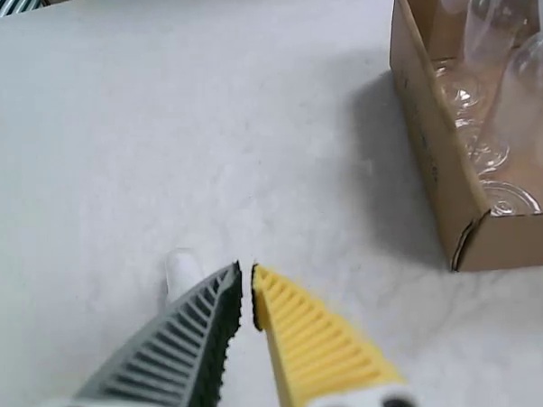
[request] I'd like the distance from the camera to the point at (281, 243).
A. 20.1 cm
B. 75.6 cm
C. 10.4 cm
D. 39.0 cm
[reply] A.
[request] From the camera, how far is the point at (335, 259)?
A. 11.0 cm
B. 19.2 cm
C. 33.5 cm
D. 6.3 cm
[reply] B.
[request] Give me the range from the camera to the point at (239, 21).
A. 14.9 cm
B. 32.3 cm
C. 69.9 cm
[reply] B.
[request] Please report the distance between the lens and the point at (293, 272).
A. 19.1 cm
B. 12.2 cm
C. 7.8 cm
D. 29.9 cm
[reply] A.
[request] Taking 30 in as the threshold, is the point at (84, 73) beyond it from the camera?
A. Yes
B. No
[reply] B.
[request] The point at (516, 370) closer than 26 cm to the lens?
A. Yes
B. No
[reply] A.
